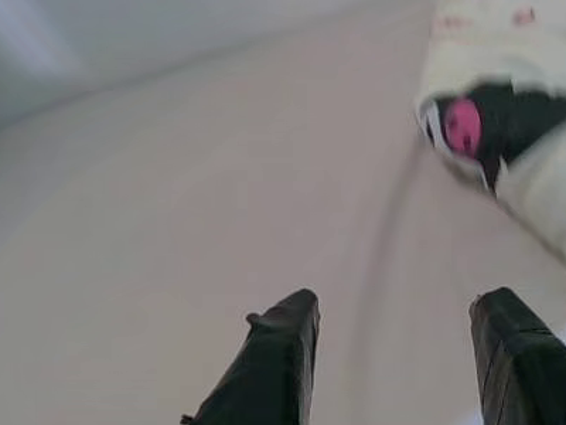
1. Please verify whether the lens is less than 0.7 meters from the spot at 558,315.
yes
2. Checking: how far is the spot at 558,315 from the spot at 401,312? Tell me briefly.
The distance of the spot at 558,315 from the spot at 401,312 is about 11 centimeters.
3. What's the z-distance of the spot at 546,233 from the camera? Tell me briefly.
The estimated depth of the spot at 546,233 from the camera is 38 centimeters.
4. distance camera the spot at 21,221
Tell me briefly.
The camera sees the spot at 21,221 at a depth of 94 centimeters.
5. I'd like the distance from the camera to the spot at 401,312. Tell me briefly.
The spot at 401,312 lies at roughly 43 centimeters from the camera.
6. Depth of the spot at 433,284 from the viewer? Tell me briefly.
The distance from the camera to the spot at 433,284 is 43 centimeters.
